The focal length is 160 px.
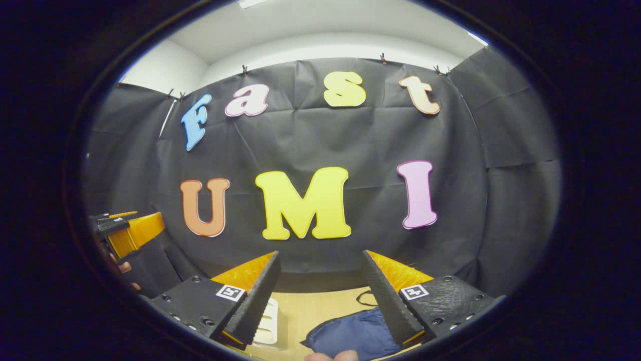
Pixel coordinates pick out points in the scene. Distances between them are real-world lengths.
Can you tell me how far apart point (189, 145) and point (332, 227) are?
2.692ft

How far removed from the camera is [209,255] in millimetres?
602

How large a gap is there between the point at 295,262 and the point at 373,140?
64.2 centimetres

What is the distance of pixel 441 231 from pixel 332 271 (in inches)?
20.94

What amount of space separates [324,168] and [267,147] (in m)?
0.254

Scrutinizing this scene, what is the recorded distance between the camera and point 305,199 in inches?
24.52

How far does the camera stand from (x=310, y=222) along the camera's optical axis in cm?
62.4

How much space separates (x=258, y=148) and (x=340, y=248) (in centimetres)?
56.2

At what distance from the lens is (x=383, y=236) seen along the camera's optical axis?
0.595 metres

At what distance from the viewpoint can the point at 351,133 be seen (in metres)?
0.612

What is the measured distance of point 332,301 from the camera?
61.4 centimetres

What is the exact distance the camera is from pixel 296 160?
2.038 feet

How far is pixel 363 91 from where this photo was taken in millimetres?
590

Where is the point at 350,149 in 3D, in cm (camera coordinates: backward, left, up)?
(-61.7, -12.9, 21.0)

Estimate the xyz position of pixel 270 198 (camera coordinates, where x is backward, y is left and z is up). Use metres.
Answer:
(-0.631, 0.186, -0.011)

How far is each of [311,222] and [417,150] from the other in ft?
1.873

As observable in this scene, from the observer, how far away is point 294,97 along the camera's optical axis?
0.603m

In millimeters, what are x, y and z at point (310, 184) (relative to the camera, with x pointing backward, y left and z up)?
(-623, 27, 52)
